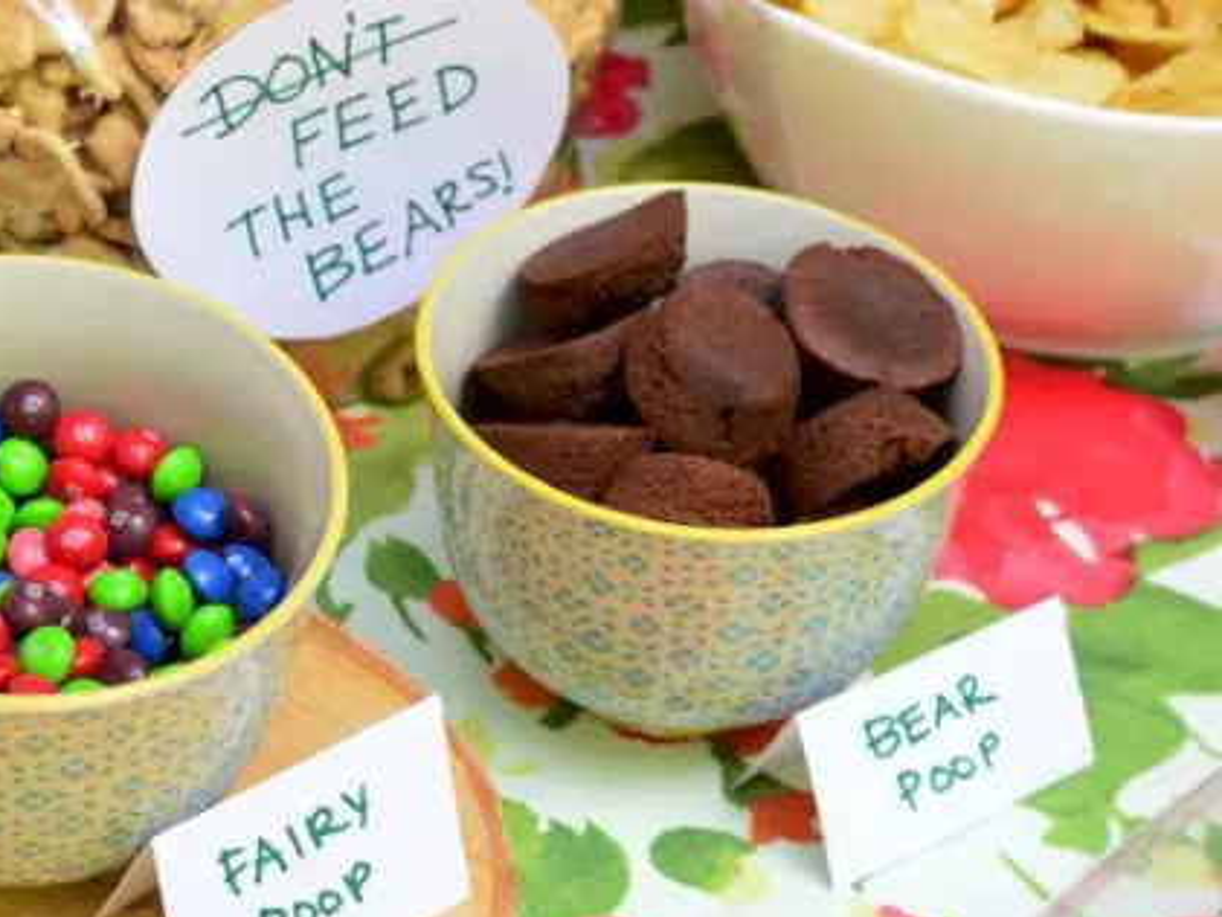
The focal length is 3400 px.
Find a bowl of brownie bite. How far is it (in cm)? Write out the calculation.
Pixel: (698, 445)
Edges: (436, 457), (994, 428)
Size in the image = √((994 − 436)² + (457 − 428)²) = 559 px
True size ≈ 12.7 cm
Depth = focal length × true size / size in the image = 3400 × 12.7 / 559 = 77.2 cm
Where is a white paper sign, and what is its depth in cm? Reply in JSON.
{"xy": [312, 869], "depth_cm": 71.4}
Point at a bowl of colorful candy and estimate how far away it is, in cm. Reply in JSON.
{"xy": [10, 558], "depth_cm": 74.8}
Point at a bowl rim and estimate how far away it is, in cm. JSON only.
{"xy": [1, 700], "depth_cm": 65.9}
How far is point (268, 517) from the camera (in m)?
0.759
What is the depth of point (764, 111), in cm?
91.0
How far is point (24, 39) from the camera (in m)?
0.790
